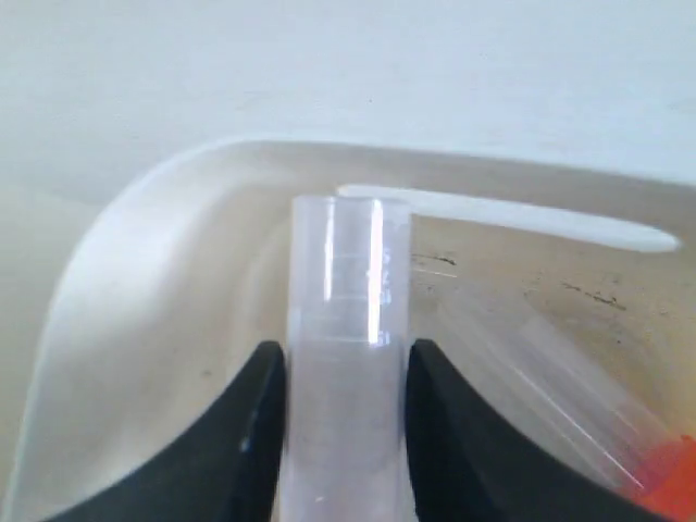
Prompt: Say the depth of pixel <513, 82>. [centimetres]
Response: Somewhere near 22.7 cm.

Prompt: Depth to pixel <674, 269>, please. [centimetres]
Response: It's about 20.2 cm away.

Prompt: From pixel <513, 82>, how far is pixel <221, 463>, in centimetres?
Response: About 20.2 cm, straight-line.

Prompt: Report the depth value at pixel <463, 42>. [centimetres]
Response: About 23.6 cm from the camera.

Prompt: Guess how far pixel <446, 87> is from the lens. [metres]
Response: Estimated at 0.237 m.

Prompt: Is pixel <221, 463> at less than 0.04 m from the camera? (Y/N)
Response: N

